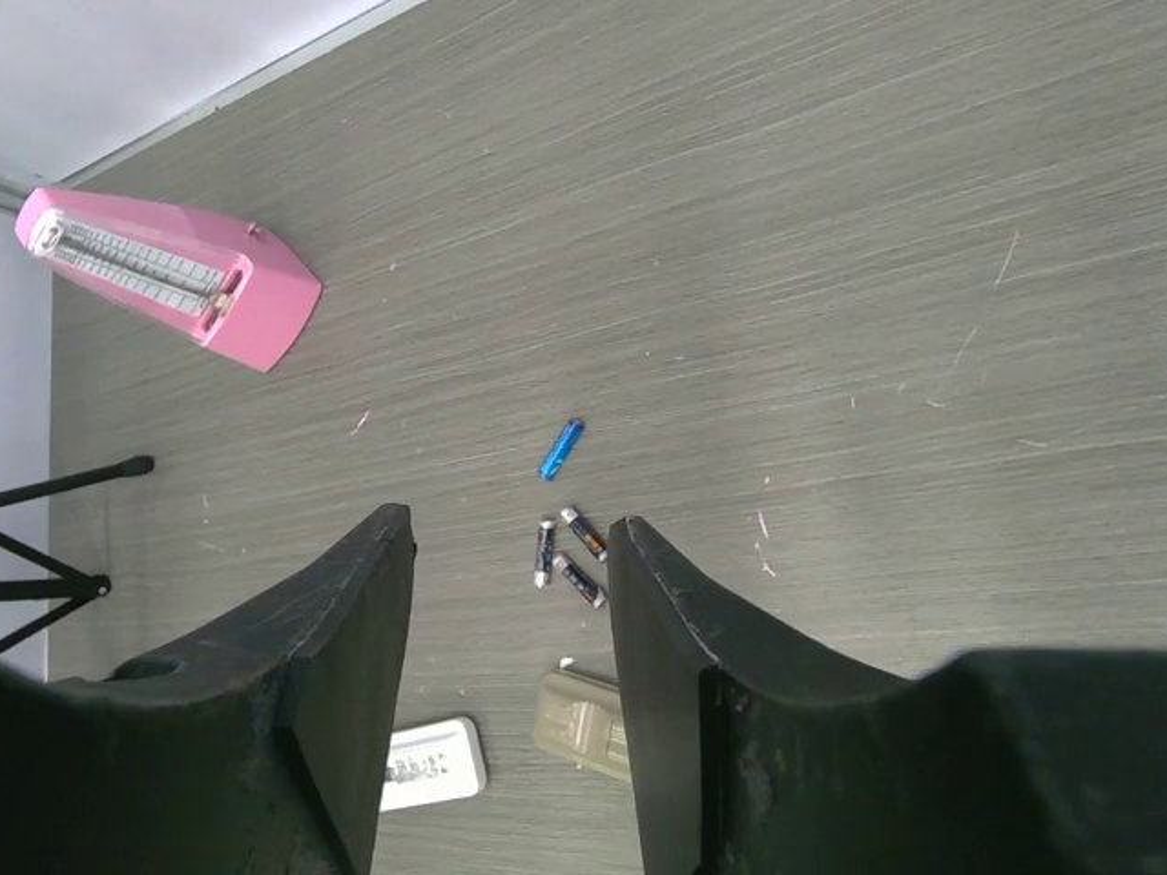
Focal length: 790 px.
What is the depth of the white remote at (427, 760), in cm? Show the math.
Physical span ~ 5.0 cm
Opposite edges: (422, 726), (435, 803)
Span in the image = sqrt((435 - 422)**2 + (803 - 726)**2) = 78 px
Depth = focal length * physical span / span in the image = 790 * 5.0 / 78 = 50.6 cm
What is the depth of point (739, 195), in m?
0.479
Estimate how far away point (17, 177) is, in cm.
86.8
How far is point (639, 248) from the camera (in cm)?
50.8
